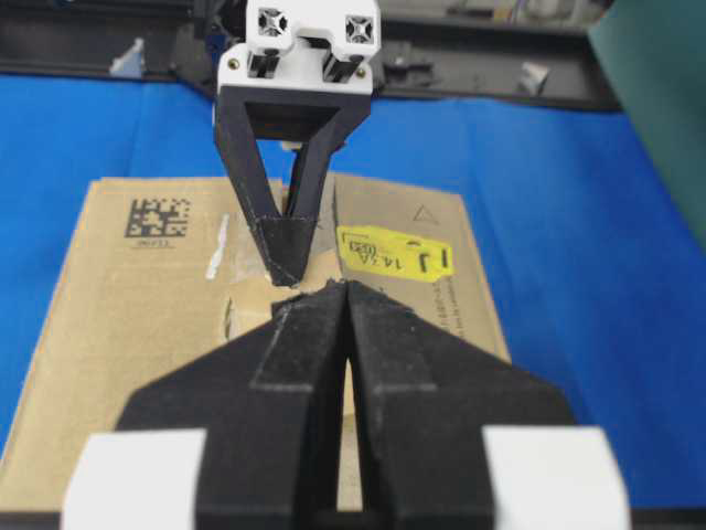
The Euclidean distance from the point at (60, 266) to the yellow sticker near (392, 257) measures 25 centimeters.
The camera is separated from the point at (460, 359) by 11 centimeters.
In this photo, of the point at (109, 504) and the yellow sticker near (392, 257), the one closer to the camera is the point at (109, 504).
